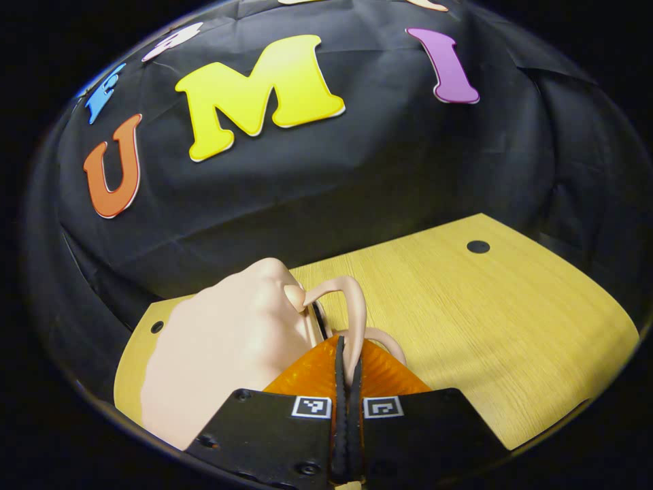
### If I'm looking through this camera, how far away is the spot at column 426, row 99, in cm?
31.1 cm.

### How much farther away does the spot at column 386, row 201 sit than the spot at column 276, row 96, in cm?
12.1 cm.

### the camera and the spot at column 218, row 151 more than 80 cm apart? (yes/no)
No.

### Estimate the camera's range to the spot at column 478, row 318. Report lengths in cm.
24.3 cm.

